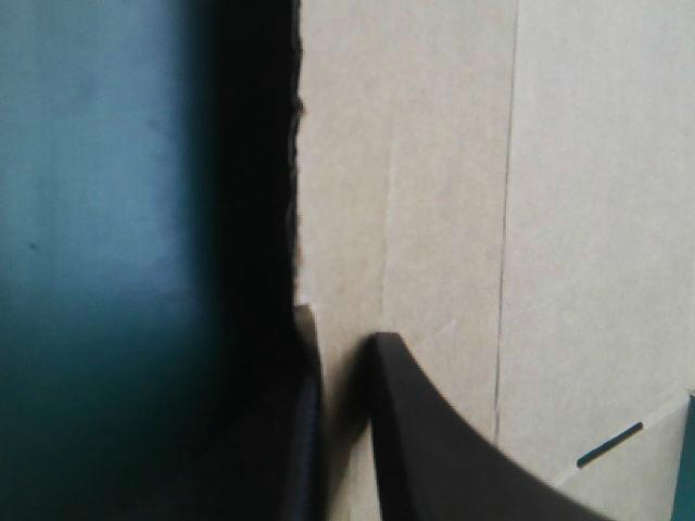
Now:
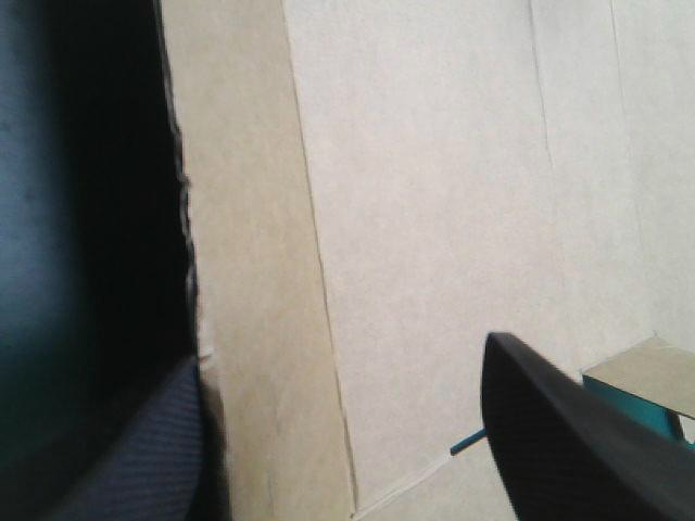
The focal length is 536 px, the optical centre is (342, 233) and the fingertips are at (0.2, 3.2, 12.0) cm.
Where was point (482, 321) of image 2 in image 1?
[624, 325]
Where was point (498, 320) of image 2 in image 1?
[637, 326]
